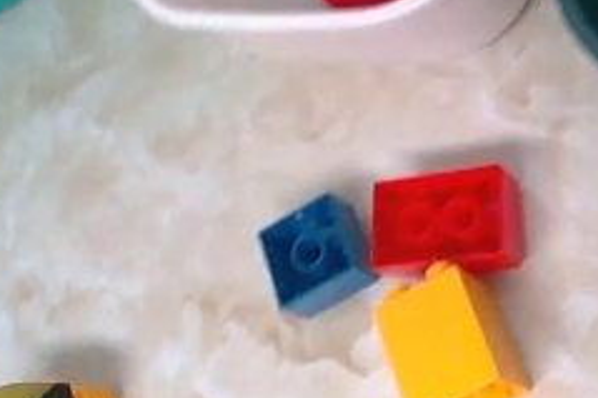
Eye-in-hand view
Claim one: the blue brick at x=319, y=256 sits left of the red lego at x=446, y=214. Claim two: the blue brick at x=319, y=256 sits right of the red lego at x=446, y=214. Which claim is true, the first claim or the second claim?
the first claim

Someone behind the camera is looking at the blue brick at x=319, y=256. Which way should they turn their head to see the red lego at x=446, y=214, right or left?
right

